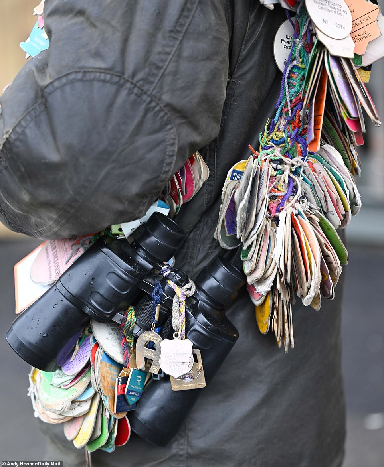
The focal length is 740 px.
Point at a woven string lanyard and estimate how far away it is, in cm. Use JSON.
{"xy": [179, 302], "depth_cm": 65.5}
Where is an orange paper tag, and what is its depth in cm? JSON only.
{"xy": [319, 111], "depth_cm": 64.3}
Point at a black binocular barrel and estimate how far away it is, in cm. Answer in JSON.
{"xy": [204, 337], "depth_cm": 65.4}
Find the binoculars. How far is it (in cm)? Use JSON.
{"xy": [120, 291], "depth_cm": 63.6}
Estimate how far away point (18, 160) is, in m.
0.59
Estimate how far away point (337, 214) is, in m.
0.68
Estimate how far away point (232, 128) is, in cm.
66.6
